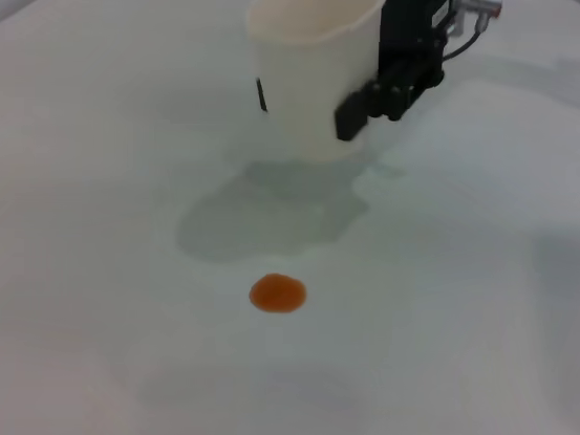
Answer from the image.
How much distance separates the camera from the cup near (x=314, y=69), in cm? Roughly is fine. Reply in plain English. Relative to the camera, the cup near (x=314, y=69) sits at a depth of 31 cm.
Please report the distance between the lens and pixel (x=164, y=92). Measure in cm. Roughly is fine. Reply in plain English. From where the picture was taken, pixel (x=164, y=92) is about 54 cm away.
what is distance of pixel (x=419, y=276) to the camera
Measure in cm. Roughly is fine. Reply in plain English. Along the camera's viewing axis, pixel (x=419, y=276) is 38 cm out.
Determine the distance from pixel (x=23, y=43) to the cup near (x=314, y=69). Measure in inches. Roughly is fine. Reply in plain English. The distance of pixel (x=23, y=43) from the cup near (x=314, y=69) is about 15 in.
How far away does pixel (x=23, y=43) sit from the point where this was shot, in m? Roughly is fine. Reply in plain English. Pixel (x=23, y=43) appears at a camera distance of 0.59 m.
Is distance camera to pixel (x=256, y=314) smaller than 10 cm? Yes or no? No
